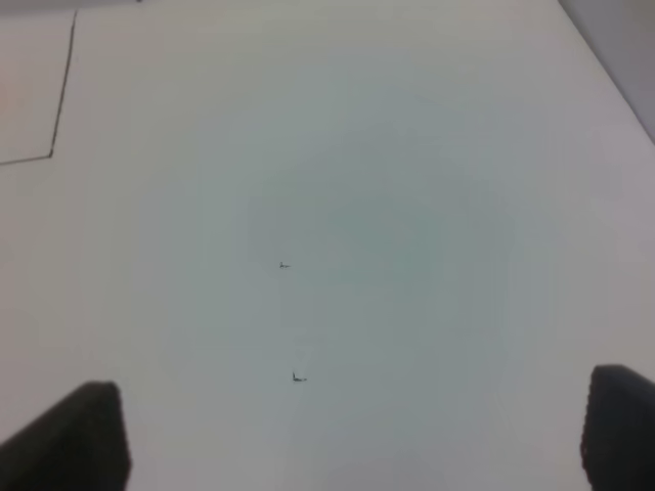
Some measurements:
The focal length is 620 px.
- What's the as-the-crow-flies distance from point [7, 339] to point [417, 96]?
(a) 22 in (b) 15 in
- b
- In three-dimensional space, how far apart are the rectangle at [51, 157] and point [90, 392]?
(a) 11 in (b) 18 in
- b
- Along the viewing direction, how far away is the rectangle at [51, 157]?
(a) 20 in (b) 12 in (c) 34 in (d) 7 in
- a
